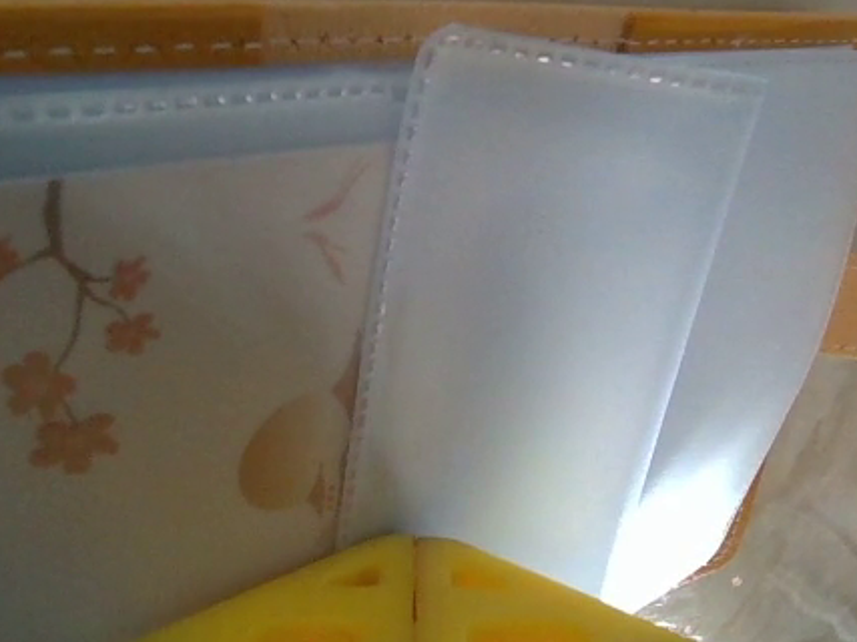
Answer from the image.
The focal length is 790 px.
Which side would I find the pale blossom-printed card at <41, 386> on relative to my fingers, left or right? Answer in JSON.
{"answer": "left"}
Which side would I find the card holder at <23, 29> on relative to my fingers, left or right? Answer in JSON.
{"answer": "left"}
